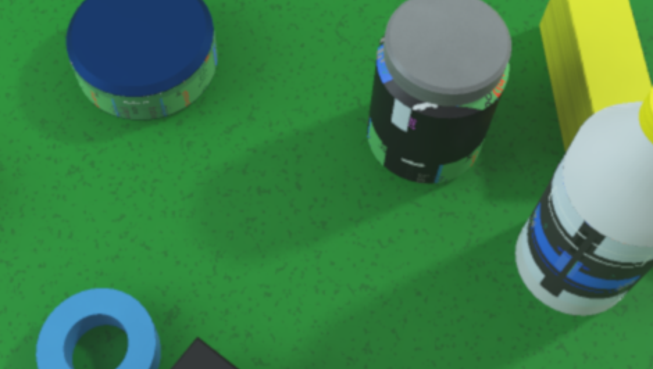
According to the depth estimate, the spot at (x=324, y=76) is 52.8 centimeters from the camera.
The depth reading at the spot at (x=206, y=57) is 49.6 centimeters.
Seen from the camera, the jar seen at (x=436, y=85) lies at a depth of 41.1 centimeters.
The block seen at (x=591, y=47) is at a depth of 47.8 centimeters.
